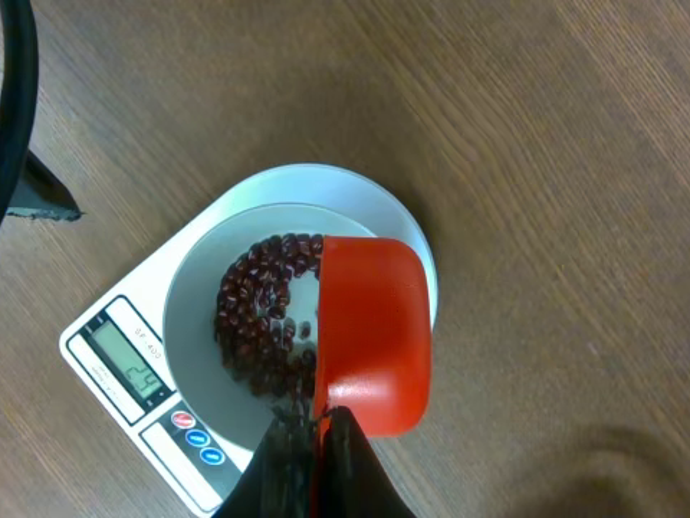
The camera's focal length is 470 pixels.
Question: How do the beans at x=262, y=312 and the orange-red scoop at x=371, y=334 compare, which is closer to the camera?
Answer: the orange-red scoop

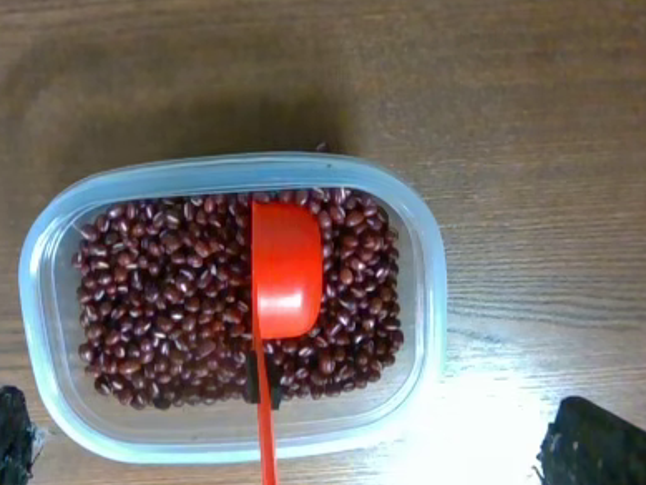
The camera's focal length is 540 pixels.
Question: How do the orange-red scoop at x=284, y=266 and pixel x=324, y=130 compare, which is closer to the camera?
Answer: the orange-red scoop at x=284, y=266

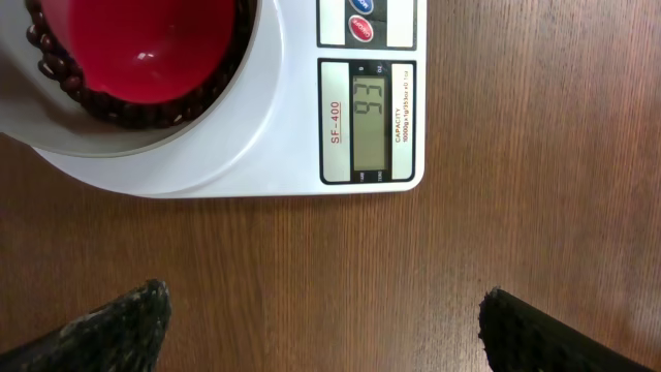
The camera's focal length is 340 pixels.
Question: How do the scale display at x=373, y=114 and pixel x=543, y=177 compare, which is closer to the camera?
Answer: the scale display at x=373, y=114

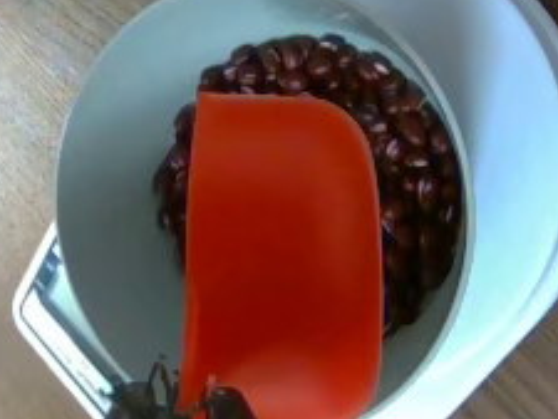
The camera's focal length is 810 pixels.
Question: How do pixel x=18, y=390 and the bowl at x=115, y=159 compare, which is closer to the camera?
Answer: the bowl at x=115, y=159

